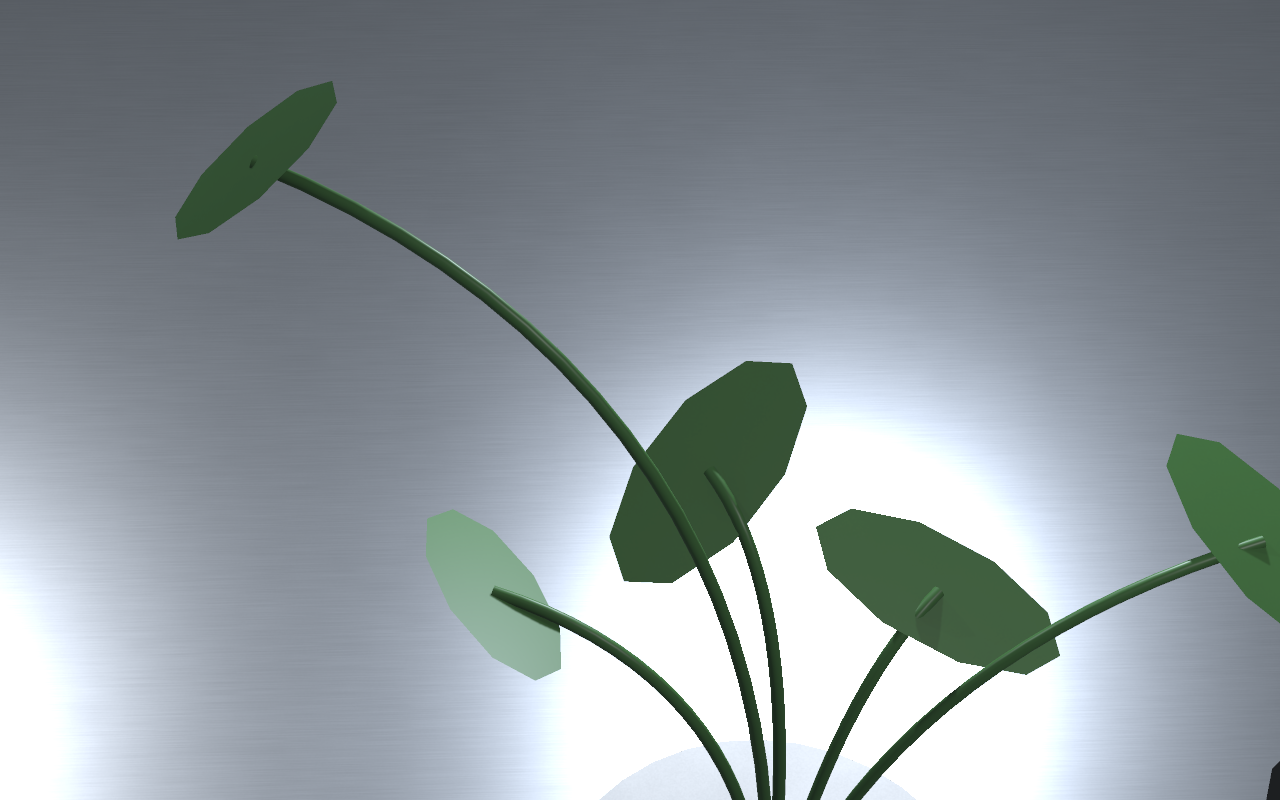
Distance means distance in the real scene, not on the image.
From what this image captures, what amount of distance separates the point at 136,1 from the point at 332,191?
0.633m

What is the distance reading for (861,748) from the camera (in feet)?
4.183

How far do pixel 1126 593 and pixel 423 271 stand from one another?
49.7 cm

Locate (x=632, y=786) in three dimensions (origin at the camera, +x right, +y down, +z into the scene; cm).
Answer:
(-0.3, 12.9, 110.6)

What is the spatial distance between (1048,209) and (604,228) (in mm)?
196

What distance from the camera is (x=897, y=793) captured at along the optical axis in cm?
111.1

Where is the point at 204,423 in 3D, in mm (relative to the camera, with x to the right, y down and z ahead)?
(-177, 10, 1348)

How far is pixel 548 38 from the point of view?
4.887ft

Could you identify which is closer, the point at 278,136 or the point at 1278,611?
the point at 278,136

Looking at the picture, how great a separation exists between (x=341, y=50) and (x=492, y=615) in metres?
0.567

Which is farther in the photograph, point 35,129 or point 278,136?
point 35,129

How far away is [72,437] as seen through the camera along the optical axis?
1.340 meters

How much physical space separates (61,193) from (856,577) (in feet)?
1.790

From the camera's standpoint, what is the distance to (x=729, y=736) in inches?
50.18

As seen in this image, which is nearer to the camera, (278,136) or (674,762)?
(278,136)

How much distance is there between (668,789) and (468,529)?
15.3 centimetres

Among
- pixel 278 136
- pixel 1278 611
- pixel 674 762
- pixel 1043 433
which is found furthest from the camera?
pixel 1043 433

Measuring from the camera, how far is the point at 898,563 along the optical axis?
99.9cm

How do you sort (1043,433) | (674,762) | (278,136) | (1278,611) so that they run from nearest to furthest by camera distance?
(278,136)
(1278,611)
(674,762)
(1043,433)

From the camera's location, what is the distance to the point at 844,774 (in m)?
1.114

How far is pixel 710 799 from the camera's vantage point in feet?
3.625

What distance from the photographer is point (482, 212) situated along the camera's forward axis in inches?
56.11

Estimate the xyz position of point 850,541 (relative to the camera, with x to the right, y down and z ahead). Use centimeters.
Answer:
(6.3, 4.3, 99.6)
